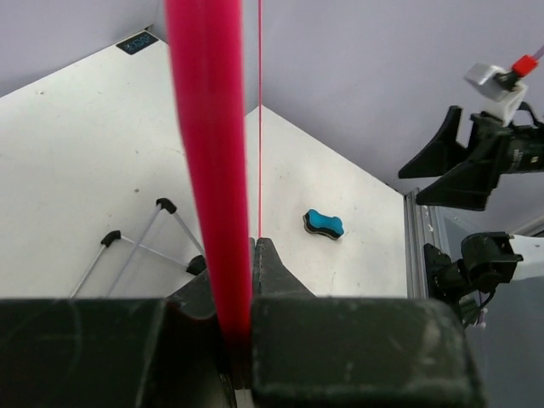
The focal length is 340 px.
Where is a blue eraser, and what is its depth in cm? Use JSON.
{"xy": [321, 224], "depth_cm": 57.4}
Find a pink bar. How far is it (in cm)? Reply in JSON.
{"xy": [205, 27], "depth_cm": 3.8}
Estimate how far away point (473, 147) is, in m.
0.428
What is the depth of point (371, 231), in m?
0.665
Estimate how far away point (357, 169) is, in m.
0.785
